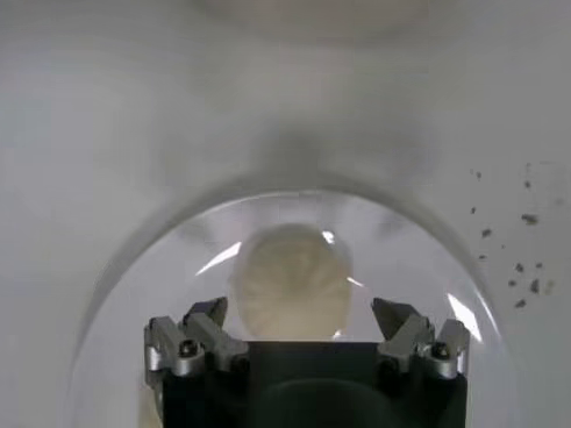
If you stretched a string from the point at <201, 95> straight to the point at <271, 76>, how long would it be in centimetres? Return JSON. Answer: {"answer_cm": 6}
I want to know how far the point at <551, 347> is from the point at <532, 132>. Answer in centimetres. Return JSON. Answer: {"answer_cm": 18}
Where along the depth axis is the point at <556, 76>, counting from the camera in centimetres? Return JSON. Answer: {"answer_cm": 34}
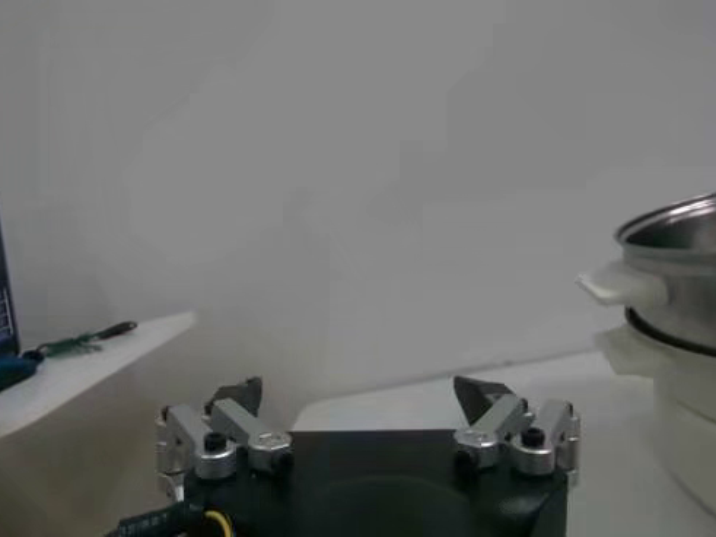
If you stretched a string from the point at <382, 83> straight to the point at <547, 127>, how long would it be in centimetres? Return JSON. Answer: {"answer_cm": 24}
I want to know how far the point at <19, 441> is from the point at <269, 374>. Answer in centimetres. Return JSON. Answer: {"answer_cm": 60}
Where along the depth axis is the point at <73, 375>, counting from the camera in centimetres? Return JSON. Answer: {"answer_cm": 49}
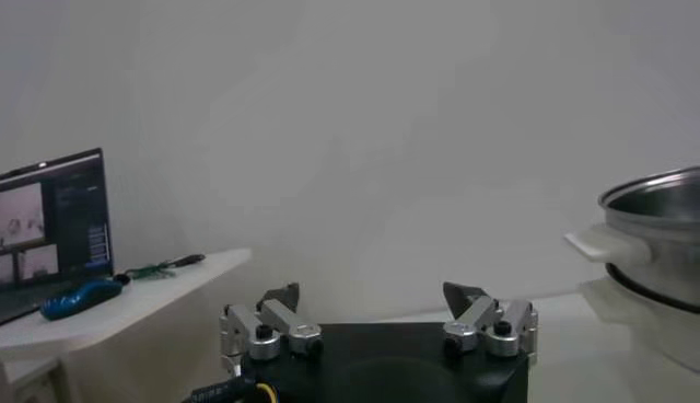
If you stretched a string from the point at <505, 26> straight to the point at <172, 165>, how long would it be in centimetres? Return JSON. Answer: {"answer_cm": 75}
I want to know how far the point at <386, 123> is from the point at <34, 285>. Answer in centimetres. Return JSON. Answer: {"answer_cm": 78}
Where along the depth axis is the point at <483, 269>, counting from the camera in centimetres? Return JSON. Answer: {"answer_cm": 70}
